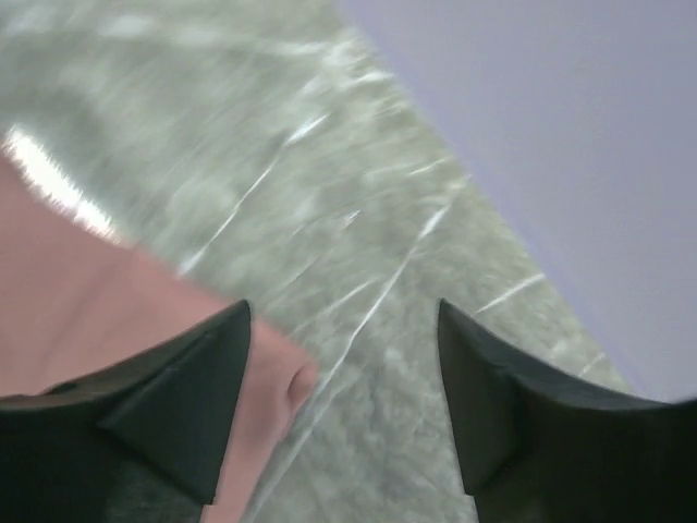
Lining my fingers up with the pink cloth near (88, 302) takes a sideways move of 0.123m left.
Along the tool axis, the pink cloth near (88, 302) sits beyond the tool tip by 0.031m.
